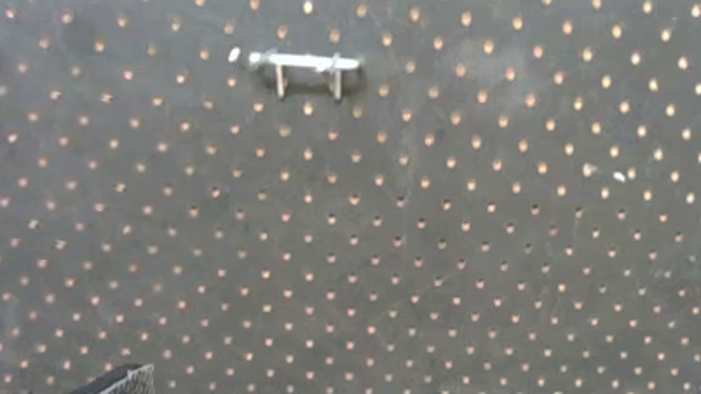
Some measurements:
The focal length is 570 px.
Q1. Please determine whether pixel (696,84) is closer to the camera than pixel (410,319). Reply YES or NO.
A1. YES

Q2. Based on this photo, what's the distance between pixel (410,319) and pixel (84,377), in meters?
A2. 0.219

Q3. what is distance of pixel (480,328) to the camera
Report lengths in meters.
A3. 0.354

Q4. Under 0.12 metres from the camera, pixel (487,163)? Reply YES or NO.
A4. NO

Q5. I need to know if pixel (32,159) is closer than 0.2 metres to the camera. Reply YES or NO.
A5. NO

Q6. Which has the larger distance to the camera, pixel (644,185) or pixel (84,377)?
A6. pixel (84,377)

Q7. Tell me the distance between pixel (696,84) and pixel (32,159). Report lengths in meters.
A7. 0.356

